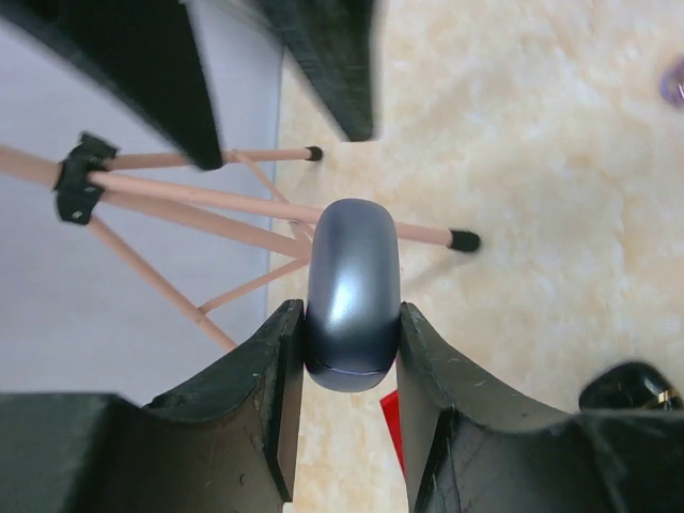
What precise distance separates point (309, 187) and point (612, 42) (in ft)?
1.250

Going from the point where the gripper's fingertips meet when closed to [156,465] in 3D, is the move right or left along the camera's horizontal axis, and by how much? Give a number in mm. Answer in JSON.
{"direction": "left", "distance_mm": 20}

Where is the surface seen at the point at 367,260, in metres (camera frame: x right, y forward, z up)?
(0.007, 0.130, -0.001)

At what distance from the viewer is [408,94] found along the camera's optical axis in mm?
516

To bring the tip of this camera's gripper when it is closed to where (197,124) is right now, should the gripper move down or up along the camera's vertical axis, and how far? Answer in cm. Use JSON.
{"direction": "up", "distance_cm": 6.7}

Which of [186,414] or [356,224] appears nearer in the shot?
[186,414]

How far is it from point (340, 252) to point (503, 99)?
34.9 cm

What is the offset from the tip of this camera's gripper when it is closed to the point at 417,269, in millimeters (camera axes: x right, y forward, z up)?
(70, 296, 7)

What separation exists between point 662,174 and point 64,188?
1.389 ft

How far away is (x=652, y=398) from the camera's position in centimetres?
25.9

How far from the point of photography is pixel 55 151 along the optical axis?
545mm

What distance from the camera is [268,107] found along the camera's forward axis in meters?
0.774

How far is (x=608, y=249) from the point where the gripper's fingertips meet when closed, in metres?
0.250

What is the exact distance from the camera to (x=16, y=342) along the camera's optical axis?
47.5cm

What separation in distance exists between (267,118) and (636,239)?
0.601 m

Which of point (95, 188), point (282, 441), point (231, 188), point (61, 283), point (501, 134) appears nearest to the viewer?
point (282, 441)

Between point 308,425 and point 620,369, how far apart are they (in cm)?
33.4

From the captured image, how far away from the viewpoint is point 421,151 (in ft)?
1.570

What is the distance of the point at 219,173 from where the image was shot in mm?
683

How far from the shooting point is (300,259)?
0.505 m

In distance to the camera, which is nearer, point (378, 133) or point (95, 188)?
point (95, 188)

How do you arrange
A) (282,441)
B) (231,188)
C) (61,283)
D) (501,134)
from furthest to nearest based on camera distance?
(231,188) → (61,283) → (501,134) → (282,441)

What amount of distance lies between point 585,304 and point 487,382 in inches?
10.83

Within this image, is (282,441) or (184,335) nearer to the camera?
(282,441)

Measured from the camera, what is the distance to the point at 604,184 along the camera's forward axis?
1.079 feet

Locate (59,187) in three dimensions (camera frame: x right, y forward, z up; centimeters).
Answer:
(-21.2, 34.6, 5.2)

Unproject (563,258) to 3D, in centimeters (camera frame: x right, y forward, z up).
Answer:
(16.4, 33.9, -0.1)
